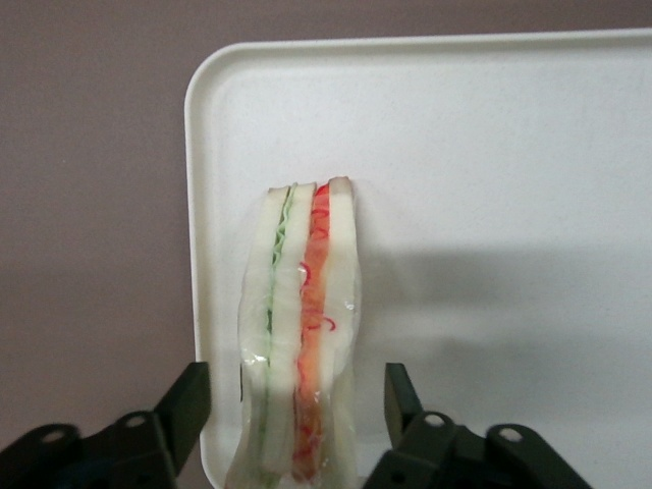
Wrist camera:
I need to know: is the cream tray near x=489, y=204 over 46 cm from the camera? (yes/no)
No
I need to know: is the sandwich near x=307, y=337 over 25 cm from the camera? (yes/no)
No
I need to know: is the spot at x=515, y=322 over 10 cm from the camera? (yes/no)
Yes
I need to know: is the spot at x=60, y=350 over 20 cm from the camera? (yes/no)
Yes
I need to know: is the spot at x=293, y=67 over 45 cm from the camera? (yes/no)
No
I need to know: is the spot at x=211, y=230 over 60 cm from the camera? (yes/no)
No
